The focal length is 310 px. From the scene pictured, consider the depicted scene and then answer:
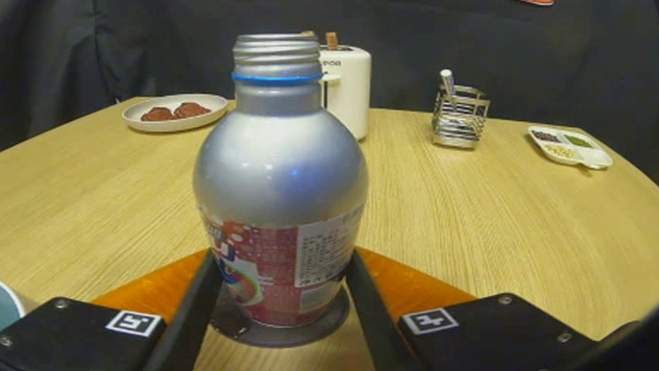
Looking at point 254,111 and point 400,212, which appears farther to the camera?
point 400,212

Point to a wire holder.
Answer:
(459, 116)

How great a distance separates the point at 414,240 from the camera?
10.18 inches

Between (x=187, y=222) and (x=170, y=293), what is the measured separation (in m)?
0.17

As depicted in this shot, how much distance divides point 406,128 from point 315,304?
44.0 cm

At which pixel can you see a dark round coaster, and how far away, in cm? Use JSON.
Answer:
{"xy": [275, 338], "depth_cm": 16.2}

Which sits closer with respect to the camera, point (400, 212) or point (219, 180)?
point (219, 180)

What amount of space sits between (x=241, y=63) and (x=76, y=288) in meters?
0.22

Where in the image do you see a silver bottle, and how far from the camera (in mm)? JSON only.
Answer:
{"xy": [281, 182], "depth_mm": 97}

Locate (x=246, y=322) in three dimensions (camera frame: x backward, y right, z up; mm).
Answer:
(-167, -45, -98)

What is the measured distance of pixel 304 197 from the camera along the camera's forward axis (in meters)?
0.10

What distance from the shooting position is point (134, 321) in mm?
71

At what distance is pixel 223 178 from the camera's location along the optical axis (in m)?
0.10

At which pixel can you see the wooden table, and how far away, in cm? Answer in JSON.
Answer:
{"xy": [516, 239], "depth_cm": 25.0}

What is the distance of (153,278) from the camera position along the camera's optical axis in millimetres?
111

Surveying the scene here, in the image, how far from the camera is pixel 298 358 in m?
0.15

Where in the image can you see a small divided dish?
(568,146)

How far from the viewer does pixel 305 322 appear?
16.4 cm

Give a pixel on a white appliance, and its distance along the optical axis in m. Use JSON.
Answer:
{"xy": [348, 91], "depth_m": 0.416}

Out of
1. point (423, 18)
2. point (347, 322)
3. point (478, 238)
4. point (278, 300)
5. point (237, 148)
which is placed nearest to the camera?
point (237, 148)

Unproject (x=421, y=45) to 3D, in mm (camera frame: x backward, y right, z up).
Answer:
(-593, 216, 337)

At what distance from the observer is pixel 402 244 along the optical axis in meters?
0.26

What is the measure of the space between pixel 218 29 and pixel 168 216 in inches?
24.15
